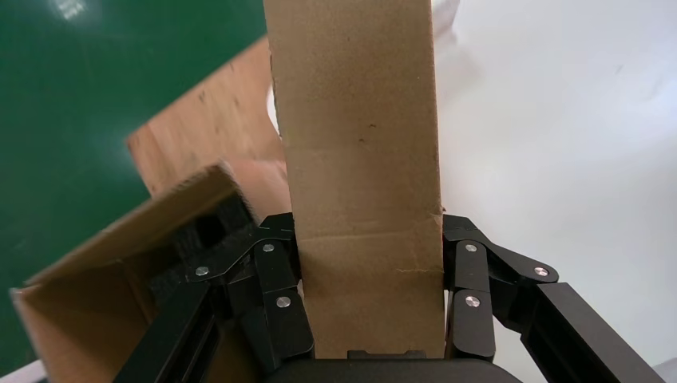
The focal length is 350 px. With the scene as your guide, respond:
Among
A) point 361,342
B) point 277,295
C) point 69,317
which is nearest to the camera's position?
point 277,295

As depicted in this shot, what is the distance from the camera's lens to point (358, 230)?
127mm

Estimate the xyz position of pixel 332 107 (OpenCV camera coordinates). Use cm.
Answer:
(-0.2, -3.0, 11.8)

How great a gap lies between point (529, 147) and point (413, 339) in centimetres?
39.4

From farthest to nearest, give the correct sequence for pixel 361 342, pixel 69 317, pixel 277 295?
pixel 69 317, pixel 361 342, pixel 277 295

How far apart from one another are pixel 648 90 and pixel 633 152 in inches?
3.00

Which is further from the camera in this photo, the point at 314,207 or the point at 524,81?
the point at 524,81

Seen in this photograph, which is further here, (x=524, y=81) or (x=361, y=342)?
(x=524, y=81)

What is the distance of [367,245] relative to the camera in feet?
0.419

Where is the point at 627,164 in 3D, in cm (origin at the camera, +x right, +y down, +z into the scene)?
(35.9, -3.9, 42.9)

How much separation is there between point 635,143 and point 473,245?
0.444 m

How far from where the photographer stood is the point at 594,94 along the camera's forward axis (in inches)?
16.88

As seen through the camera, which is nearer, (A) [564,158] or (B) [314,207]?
(B) [314,207]

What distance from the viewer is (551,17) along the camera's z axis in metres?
0.430

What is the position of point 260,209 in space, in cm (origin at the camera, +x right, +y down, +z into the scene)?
(-7.0, 1.2, 31.0)

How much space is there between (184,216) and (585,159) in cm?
52.4

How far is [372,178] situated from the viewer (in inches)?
4.79

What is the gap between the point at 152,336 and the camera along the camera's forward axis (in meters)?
0.086

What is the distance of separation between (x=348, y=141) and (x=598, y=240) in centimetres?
46.8

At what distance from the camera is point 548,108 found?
0.437m

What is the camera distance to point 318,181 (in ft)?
0.407

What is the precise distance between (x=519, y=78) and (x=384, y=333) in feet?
1.389

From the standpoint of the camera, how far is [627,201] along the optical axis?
0.433 meters
